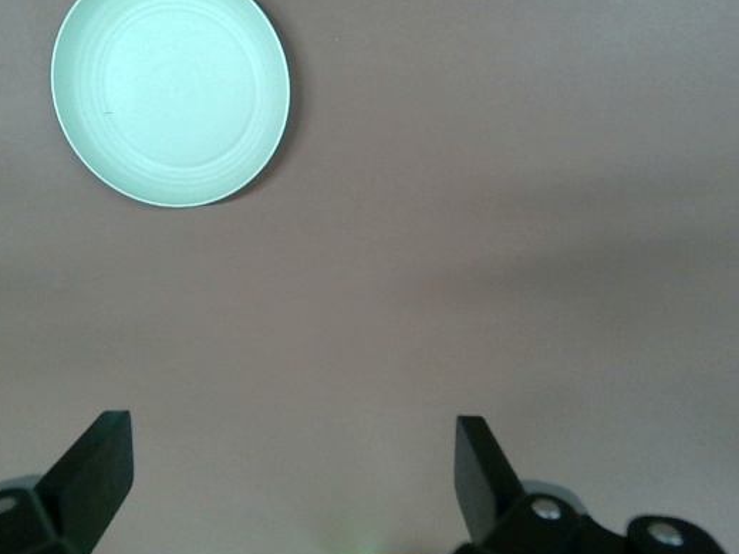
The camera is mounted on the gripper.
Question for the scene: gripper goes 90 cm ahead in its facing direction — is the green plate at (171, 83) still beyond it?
No.
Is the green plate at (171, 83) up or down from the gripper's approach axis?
Up.
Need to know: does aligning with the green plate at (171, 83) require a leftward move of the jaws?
Yes.
